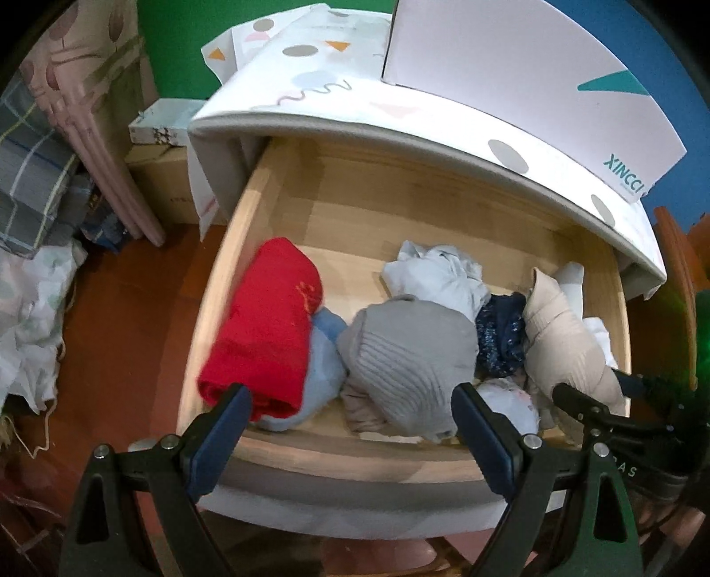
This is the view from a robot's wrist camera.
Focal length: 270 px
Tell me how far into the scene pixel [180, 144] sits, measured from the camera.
approx. 39.7 centimetres
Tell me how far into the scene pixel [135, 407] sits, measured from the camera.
approx. 45.2 centimetres
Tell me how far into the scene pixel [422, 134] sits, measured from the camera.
approx. 12.8 centimetres
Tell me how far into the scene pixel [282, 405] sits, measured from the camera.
approx. 12.8 centimetres
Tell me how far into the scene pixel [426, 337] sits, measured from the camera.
approx. 14.7 centimetres
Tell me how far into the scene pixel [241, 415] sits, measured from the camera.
approx. 9.2 centimetres
